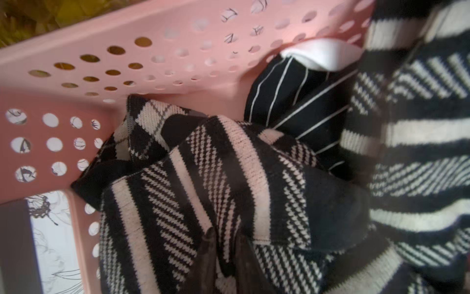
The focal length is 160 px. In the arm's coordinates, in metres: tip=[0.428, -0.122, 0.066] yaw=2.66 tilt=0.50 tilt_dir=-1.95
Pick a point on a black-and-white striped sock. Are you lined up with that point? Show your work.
Black-and-white striped sock: pixel (229, 178)
Going straight down, the gripper lands at: (227, 237)
Error right in the image: about 0.002 m
Error up in the image: about 0.034 m
Image right, in the arm's axes = (cos(yaw), sin(yaw)) = (cos(2.66), sin(2.66)) = (-0.886, 0.463)
Image up, in the arm's axes = (-sin(yaw), cos(yaw)) = (-0.463, -0.886)
Move = error right * image right + error up * image up = 0.002 * (-0.886, 0.463) + 0.034 * (-0.463, -0.886) = (-0.018, -0.029) m
Goal = tip + move = (0.428, -0.122) + (-0.018, -0.029) = (0.410, -0.151) m
Length of the move = sqrt((-0.018)^2 + (-0.029)^2) = 0.034 m
Lined up (within 0.02 m)? 0.034 >= 0.02, so no
